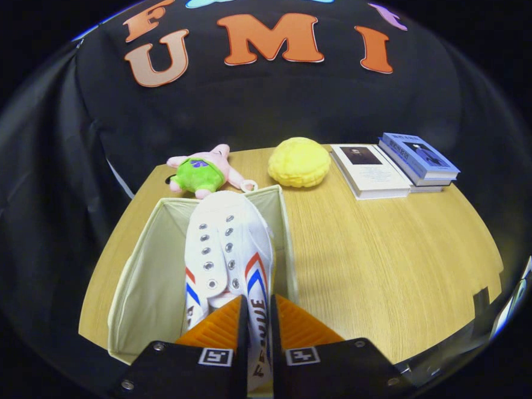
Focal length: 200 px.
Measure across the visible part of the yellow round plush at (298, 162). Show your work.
Physical size ≈ 15.2 cm
Opposite edges: (268, 162), (330, 162)
Size in pixels = 330 - 268 = 62 px
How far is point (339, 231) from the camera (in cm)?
38.6
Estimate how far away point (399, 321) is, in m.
0.219
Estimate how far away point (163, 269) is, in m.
0.268
